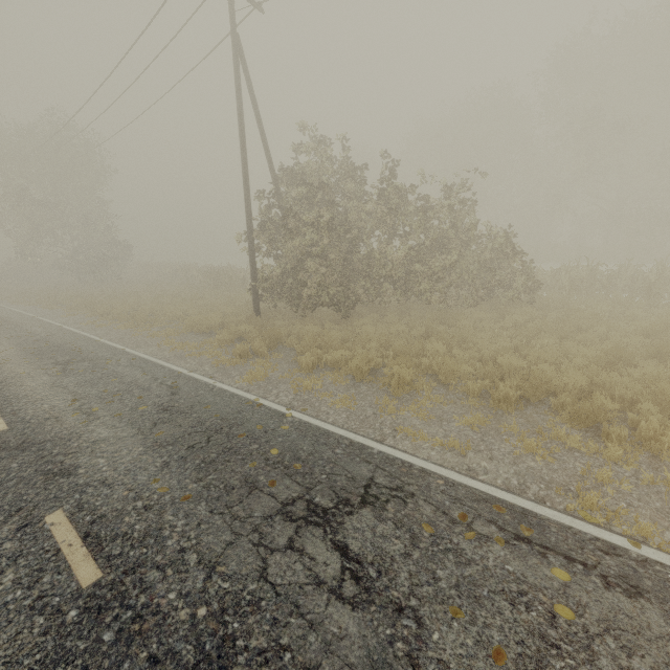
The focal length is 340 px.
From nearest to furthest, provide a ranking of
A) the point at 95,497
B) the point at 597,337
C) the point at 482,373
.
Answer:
the point at 95,497, the point at 482,373, the point at 597,337

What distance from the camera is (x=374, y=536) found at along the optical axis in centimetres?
371

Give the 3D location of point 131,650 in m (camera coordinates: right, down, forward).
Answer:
(-1.68, 2.60, 2.76)

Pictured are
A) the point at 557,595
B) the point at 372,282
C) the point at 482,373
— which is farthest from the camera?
the point at 372,282

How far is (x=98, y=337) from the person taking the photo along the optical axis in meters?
13.2

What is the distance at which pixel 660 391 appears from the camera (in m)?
6.08

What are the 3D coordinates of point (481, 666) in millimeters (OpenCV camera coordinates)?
(1111, 2521, 2549)

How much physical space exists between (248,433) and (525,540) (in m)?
4.24

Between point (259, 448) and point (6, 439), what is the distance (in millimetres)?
4744

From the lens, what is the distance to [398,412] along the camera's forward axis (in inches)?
258

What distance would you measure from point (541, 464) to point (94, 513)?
6.18 meters

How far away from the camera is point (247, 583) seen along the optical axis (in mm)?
3256

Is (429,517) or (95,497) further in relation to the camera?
(95,497)

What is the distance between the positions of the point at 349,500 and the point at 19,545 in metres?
3.82

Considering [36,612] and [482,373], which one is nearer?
[36,612]

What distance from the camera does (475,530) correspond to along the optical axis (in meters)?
3.75

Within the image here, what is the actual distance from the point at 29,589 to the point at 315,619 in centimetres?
289

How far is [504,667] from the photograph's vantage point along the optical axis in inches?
99.9

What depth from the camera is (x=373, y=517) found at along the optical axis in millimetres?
3973

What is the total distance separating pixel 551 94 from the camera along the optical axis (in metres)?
29.8

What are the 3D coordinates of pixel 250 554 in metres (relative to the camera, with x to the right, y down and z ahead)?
(-0.90, 2.33, 3.56)

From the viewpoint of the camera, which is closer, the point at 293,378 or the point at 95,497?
the point at 95,497
